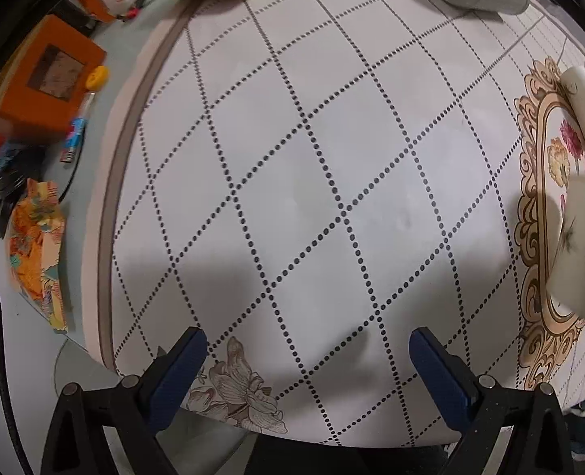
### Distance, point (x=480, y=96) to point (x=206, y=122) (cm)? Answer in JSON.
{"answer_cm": 19.0}

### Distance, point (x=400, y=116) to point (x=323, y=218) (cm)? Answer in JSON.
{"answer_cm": 7.8}

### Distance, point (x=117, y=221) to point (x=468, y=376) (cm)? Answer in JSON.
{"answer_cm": 21.4}

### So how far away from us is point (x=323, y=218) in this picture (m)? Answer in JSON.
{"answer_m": 0.131}

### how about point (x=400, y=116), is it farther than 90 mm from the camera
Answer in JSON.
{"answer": true}

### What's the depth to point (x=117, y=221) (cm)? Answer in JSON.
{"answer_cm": 14.6}

